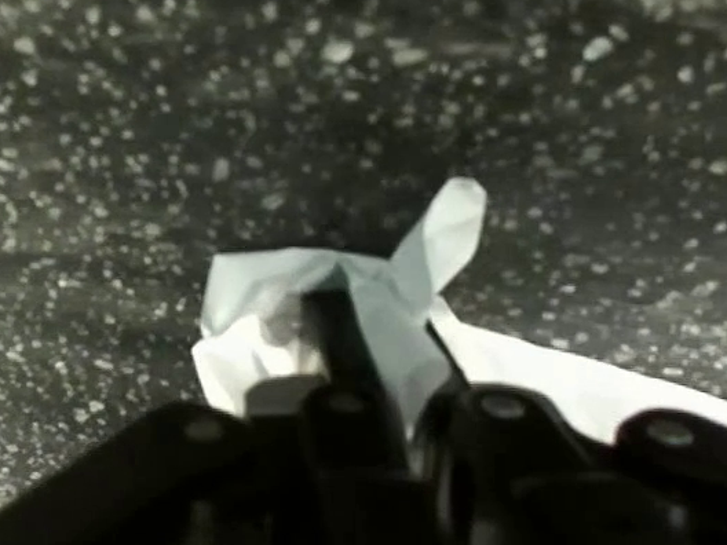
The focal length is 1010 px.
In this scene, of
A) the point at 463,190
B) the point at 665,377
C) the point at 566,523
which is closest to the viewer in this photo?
the point at 566,523

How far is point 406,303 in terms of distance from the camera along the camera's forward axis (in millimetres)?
160

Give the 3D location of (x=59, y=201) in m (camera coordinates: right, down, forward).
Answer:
(-0.050, -0.012, 0.161)

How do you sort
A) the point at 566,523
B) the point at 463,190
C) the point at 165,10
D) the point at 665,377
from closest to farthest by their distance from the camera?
the point at 566,523
the point at 165,10
the point at 463,190
the point at 665,377

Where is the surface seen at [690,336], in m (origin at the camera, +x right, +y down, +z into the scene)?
(0.053, 0.010, 0.179)

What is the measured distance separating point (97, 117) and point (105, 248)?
0.107 feet

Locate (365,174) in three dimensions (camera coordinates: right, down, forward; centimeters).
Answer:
(0.0, -1.5, 15.2)

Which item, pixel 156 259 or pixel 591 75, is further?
pixel 156 259

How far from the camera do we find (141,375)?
0.21m

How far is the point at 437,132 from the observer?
5.68 inches

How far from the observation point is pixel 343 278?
0.17 m

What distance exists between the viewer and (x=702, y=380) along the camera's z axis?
19.0cm

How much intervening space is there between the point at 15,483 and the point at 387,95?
0.561 ft

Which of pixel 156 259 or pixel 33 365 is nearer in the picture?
pixel 156 259

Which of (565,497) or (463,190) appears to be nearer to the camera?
(565,497)

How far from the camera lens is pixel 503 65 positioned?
13.3cm

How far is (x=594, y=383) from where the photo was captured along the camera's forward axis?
7.45 inches

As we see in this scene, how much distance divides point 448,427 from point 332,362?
1.8cm

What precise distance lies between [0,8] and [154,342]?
0.271ft

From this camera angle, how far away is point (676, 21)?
5.00 inches

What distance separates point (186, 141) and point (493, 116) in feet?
0.14

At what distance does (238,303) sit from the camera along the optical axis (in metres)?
0.17
